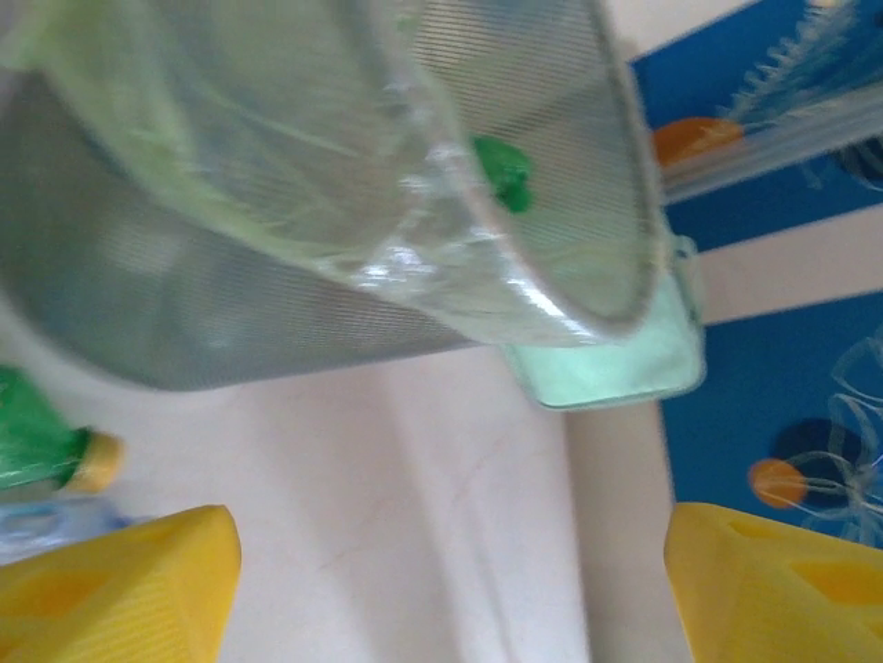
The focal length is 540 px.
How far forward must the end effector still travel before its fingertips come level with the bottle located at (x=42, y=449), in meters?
0.126 m
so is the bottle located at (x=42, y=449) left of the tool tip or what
yes
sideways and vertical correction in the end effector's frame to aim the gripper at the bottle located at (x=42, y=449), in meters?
0.184 m to the left, 0.082 m down
